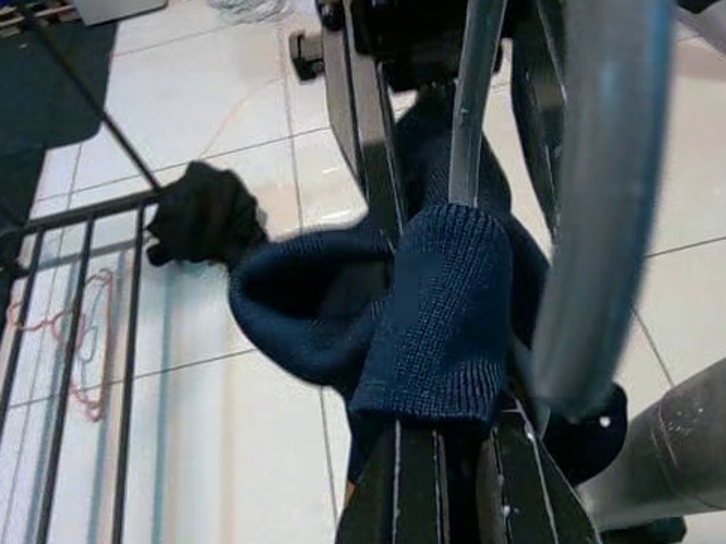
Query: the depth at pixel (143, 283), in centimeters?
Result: 128.2 cm
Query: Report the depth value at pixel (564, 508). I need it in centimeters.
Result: 7.0 cm
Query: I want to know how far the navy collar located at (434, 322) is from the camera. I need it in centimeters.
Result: 8.5 cm
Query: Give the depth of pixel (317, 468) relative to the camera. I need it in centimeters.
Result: 97.8 cm
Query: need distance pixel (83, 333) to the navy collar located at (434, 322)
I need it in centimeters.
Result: 127.0 cm
